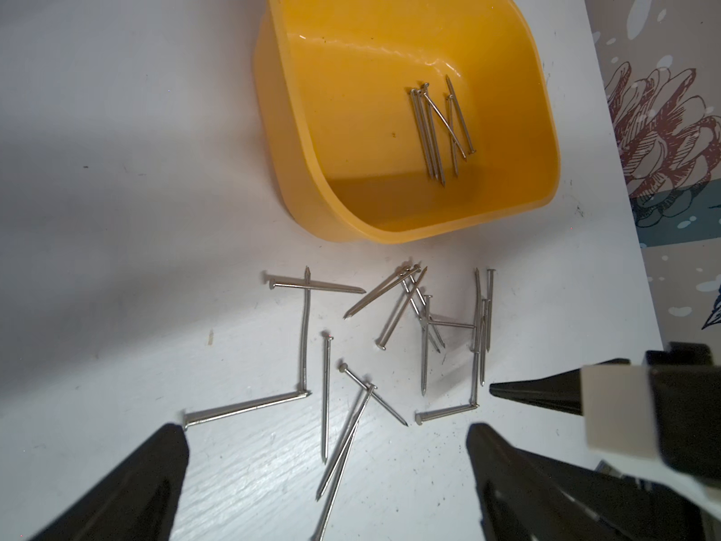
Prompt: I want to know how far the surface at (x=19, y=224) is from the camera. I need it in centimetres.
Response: About 12.0 cm

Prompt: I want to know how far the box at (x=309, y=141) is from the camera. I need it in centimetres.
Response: About 13.5 cm

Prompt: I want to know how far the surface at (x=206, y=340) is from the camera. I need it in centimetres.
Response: About 16.1 cm

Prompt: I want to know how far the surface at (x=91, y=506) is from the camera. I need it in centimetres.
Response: About 5.9 cm

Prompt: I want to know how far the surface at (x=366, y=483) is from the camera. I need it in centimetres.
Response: About 21.2 cm

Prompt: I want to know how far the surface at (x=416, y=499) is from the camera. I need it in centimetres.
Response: About 23.5 cm

